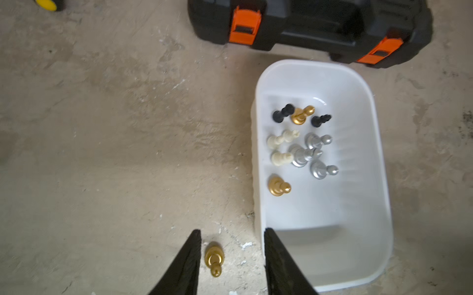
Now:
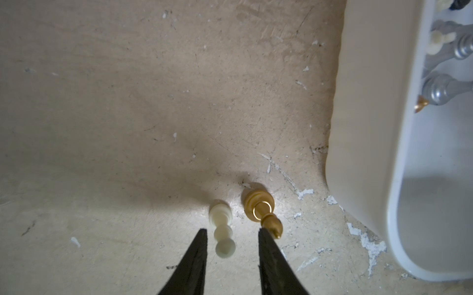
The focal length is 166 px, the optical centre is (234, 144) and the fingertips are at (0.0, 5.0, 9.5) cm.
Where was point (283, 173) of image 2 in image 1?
[229, 232]
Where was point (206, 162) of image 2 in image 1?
[180, 230]
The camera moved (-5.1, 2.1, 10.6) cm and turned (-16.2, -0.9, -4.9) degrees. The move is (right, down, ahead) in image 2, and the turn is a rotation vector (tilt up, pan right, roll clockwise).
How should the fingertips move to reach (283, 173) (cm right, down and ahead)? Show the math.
Same point in image 1: (229, 232)
Lens distortion: small
Corrected for the turn = (229, 232) rotated by (16.2, 0.9, 4.9) degrees = (227, 178)
Shift in x = 227 - 283 = -56 px
Pixels from centre = 227 - 234 = -7 px
Depth = (focal length · move right - pixels from centre · move ahead) / shift = (166 · (-5.1) - (-7) · 10.6) / (-56) = (-846.6 - (-74.2)) / (-56) = -772.4 / (-56) = 13.8 cm
Right of the camera ≈ 4.0 cm
Down from the camera ≈ 2.2 cm
Offset = (right, down, depth) - fingertips = (4.0, 2.2, 13.8) - (0.0, 5.0, 9.5) = (4.0, -2.8, 4.3) cm
Would closing now pinch that exact spot? no
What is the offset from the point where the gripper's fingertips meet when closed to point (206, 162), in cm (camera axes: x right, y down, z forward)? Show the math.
Same point in image 1: (180, 230)
Lens distortion: small
Corrected for the turn = (180, 230) rotated by (16.2, 0.9, 4.9) degrees = (183, 172)
Shift in x = 183 - 206 = -23 px
Pixels from centre = 183 - 234 = -51 px
Depth = (focal length · move right - pixels from centre · move ahead) / shift = (166 · (-5.1) - (-51) · 10.6) / (-23) = (-846.6 - (-540.6)) / (-23) = -306 / (-23) = 13.3 cm
Right of the camera ≈ -2.3 cm
Down from the camera ≈ 1.3 cm
Offset = (right, down, depth) - fingertips = (-2.3, 1.3, 13.3) - (0.0, 5.0, 9.5) = (-2.3, -3.7, 3.8) cm
Would closing now pinch that exact spot? no
